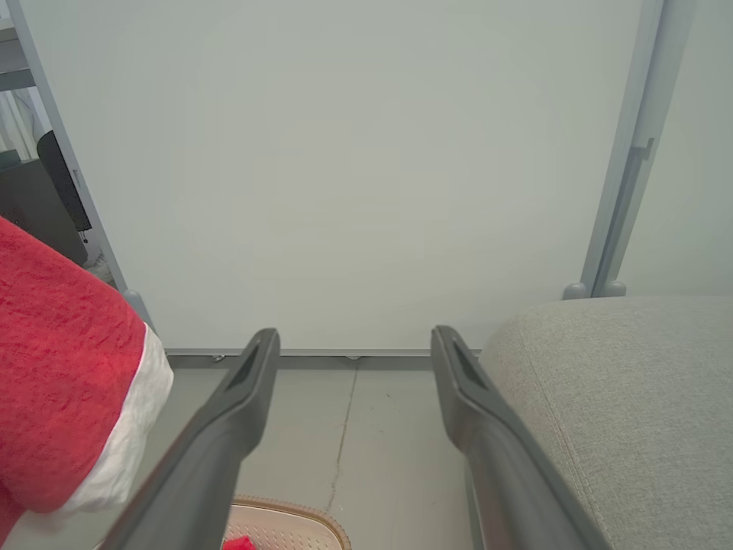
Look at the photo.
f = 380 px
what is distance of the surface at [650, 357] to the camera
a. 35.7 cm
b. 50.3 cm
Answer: a
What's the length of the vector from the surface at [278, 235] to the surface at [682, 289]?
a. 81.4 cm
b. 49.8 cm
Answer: a
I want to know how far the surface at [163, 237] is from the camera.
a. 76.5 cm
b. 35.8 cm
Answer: a
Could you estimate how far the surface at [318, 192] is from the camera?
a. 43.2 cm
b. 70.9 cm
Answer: b
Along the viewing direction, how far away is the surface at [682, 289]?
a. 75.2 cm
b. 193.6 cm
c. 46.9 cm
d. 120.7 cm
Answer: a
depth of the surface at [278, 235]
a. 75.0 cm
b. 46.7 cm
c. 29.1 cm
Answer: a
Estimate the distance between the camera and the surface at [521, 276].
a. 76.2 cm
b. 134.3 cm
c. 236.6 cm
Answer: a
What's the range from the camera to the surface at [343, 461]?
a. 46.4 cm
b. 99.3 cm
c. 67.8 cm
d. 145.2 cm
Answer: c
